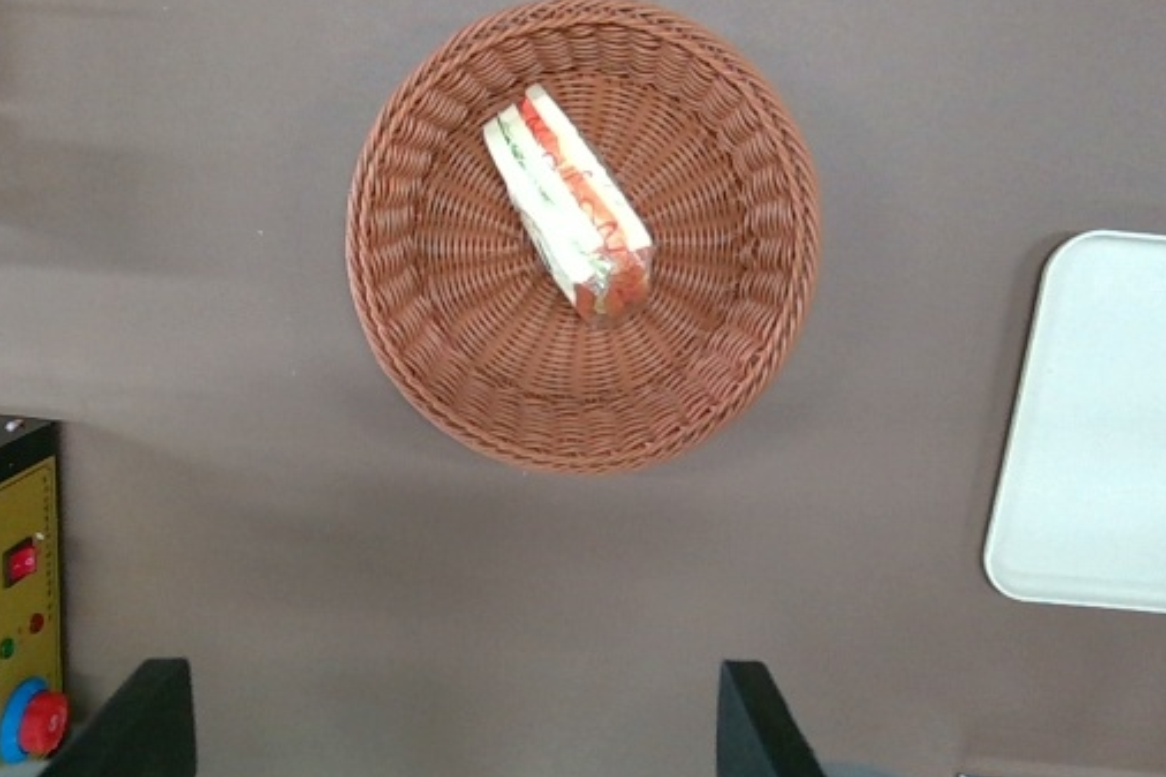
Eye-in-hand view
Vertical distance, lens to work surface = 614 millimetres
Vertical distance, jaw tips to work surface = 467 millimetres
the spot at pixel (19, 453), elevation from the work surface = 55 millimetres
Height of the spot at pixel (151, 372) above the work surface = 0 millimetres
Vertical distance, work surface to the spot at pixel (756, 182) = 28 millimetres
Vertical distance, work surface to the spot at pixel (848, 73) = 0 millimetres
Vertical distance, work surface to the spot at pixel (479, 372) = 16 millimetres
